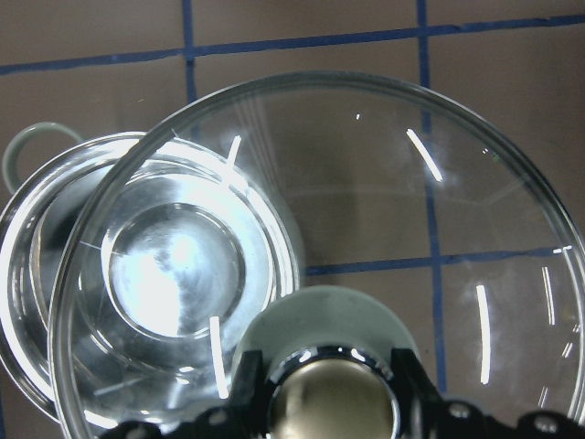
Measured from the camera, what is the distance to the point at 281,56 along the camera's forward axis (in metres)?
0.436

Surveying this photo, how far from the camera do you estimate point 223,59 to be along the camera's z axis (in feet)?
1.434

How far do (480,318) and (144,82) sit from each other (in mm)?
429

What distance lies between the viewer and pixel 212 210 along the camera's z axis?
0.325 meters

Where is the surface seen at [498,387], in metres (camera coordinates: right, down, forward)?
(0.212, 0.180, 0.445)

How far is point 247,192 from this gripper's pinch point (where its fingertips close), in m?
0.167

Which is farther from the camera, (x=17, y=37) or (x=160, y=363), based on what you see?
(x=17, y=37)

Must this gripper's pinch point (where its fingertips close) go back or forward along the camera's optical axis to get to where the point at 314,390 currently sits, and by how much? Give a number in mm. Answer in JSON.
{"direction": "back", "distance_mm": 33}

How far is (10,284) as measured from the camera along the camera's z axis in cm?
32.5

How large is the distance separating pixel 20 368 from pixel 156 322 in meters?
0.108

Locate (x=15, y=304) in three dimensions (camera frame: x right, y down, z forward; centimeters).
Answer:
(-22.1, 6.8, 32.8)

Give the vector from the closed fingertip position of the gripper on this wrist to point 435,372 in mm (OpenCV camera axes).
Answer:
(135, 105, 287)

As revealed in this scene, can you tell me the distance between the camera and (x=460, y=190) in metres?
0.435

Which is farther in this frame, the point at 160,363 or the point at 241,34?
the point at 241,34

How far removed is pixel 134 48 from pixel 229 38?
0.327ft

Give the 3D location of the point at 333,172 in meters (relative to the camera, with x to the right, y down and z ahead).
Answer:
(0.036, -0.046, 0.438)

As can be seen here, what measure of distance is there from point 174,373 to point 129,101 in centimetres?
27.7

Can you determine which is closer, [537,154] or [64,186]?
[64,186]

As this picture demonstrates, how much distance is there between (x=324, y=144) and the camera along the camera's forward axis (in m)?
0.435

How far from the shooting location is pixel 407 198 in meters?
0.439

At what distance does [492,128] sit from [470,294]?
0.297 metres

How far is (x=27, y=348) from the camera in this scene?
32.9 cm

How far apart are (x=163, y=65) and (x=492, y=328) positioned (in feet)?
1.444

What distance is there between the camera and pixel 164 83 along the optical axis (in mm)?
439

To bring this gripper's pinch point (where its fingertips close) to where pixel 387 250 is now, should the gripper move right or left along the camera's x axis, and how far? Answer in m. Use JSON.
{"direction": "right", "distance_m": 0.082}
